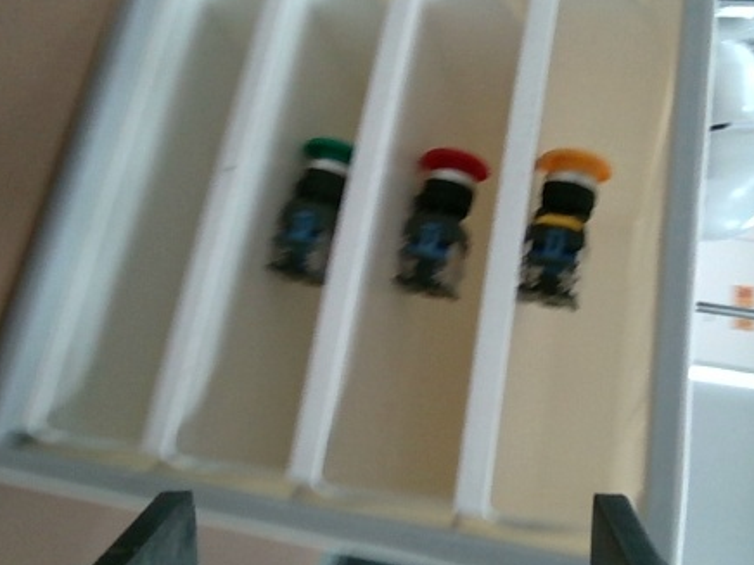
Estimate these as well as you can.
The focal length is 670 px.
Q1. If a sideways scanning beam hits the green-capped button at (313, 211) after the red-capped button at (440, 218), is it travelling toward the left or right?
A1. Left

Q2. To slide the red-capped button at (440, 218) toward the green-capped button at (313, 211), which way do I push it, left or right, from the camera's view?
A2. Left

